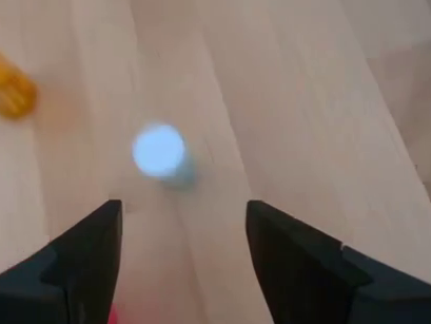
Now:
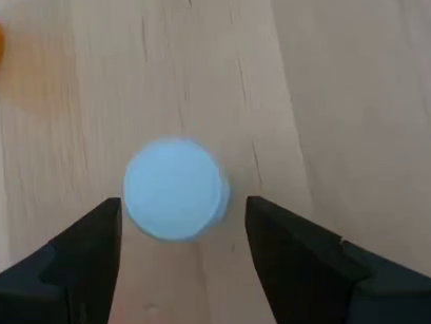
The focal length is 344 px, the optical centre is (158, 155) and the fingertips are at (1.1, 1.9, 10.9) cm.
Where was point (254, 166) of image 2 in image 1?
[208, 152]
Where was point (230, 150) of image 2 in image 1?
[192, 142]
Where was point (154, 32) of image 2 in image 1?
[137, 74]
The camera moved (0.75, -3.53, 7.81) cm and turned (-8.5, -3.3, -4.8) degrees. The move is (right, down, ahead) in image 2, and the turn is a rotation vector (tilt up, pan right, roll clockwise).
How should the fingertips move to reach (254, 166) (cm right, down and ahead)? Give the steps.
In image 1: (208, 152)
Lens distortion: small
Without the rotation = (208, 152) rotated by (8.5, 3.3, 4.8) degrees = (231, 105)
Parallax in y = 105 − 166 = -61 px
Pixels from centre = 105 − 155 = -50 px
Depth = (focal length × move down − pixels from centre × move ahead) ÷ parallax = (344 × (-3.53) − (-50) × 7.81) ÷ (-61) = (-1214.32 − (-390.5)) ÷ (-61) = -823.82 ÷ (-61) = 13.5 cm
Right of the camera = (x − centre x) × depth ÷ focal length = (254 − 158) × 13.5 ÷ 344 = 3.8 cm
Down from the camera = (y − centre y) × depth ÷ focal length = (166 − 155) × 13.5 ÷ 344 = 0.4 cm
Offset = (right, down, depth) − fingertips = (3.8, 0.4, 13.5) − (1.1, 1.9, 10.9) = (2.7, -1.5, 2.6) cm
Between the fingers? no
